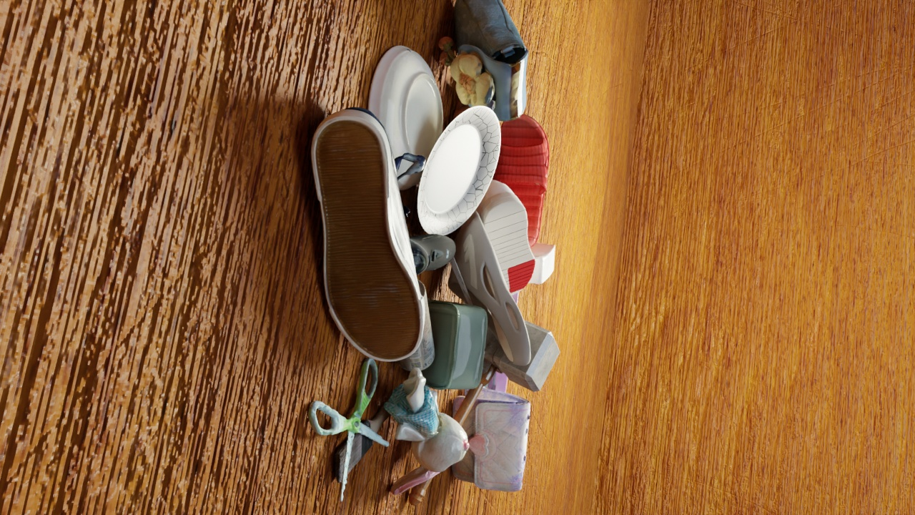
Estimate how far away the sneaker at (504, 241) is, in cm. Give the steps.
Edge pixels: (490, 183), (530, 280)
Physical size across the line of sight ≈ 18.0 cm
Size in pixels = √((530 − 490)² + (280 − 183)²) = 105 px
Focal length ≈ 660 px
Depth = focal length × physical size ÷ size in pixels = 660 × 18.0 ÷ 105 = 113.1 cm
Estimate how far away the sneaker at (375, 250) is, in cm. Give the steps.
Edge pixels: (335, 112), (386, 362)
Physical size across the line of sight ≈ 28.7 cm
Size in pixels = √((386 − 335)² + (362 − 112)²) = 255 px
Depth = focal length × physical size ÷ size in pixels = 660 × 28.7 ÷ 255 = 74.3 cm
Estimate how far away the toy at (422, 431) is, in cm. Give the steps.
Edge pixels: (416, 368), (415, 486)
Physical size across the line of sight ≈ 15.9 cm
Size in pixels = √((416 − 415)² + (486 − 368)²) = 118 px
Depth = focal length × physical size ÷ size in pixels = 660 × 15.9 ÷ 118 = 88.9 cm
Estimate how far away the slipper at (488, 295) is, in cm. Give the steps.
Edge pixels: (463, 225), (524, 366)
Physical size across the line of sight ≈ 23.2 cm
Size in pixels = √((524 − 463)² + (366 − 225)²) = 154 px
Depth = focal length × physical size ÷ size in pixels = 660 × 23.2 ÷ 154 = 99.4 cm
